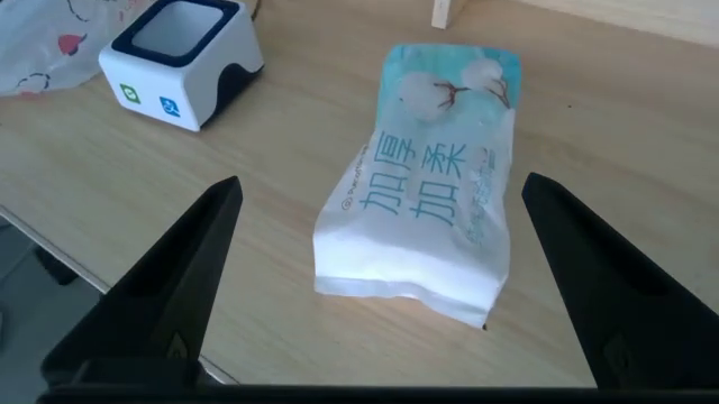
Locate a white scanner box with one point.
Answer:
[181,60]

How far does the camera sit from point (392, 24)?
0.38m

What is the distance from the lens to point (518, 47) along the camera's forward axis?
347 millimetres

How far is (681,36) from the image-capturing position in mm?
330

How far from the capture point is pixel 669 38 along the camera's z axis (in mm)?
333
